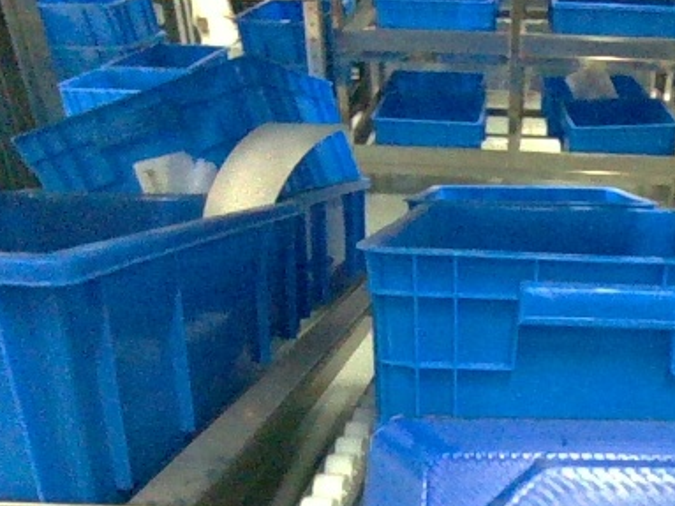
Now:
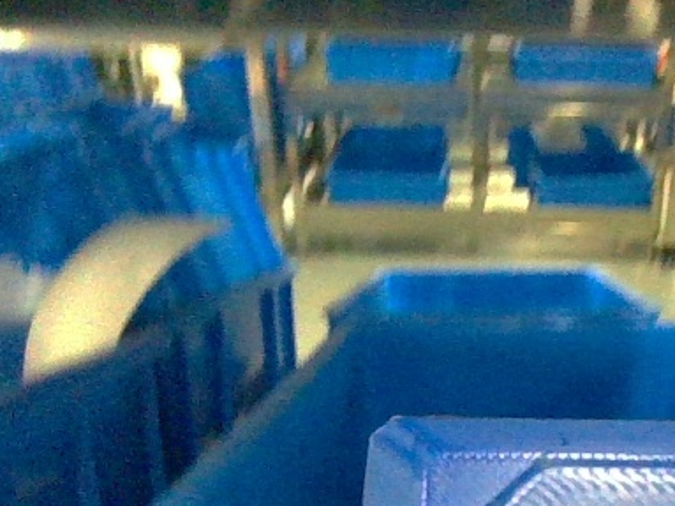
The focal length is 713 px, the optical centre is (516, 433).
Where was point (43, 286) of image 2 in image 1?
[206, 174]
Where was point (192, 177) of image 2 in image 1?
[301, 99]
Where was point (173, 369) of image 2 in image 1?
[299, 235]
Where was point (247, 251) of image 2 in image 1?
[337, 161]
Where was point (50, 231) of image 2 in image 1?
[213, 133]
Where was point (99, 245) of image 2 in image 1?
[256, 139]
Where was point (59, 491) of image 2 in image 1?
[249, 291]
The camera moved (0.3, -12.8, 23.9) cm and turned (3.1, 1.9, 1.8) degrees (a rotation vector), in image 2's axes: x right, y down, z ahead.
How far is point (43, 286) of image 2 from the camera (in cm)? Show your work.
Same point in image 1: (206, 174)
Lens distortion: small
Corrected for the turn = (206, 174) rotated by (-3.1, -1.9, -1.8) degrees = (176, 223)
Shift in x = 176 - 43 = 133 px
Pixels from centre = 176 - 516 = -340 px
Depth = (focal length · move right - pixels from centre · move ahead) / shift = (713 · 0.3 - (-340) · 23.9) / 133 = (213.9 - (-8126)) / 133 = 8339.9 / 133 = 62.7 cm
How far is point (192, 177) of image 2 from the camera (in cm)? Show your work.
Same point in image 1: (301, 99)
Lens distortion: small
Corrected for the turn = (301, 99) rotated by (-3.1, -1.9, -1.8) degrees = (271, 149)
Shift in x = 271 - 192 = 79 px
Pixels from centre = 271 - 516 = -245 px
Depth = (focal length · move right - pixels from centre · move ahead) / shift = (713 · 0.3 - (-245) · 23.9) / 79 = (213.9 - (-5855.5)) / 79 = 6069.4 / 79 = 76.8 cm
